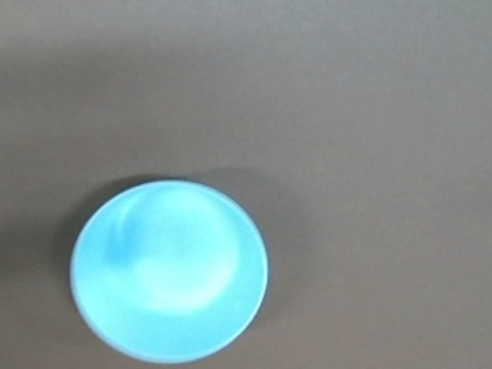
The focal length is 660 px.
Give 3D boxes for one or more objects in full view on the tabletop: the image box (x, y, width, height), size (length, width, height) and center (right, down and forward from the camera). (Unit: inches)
light blue bowl: [71, 181, 198, 183]; [4.8, 4.3, 1.3]; [-2.0, 2.2, 16.8] in

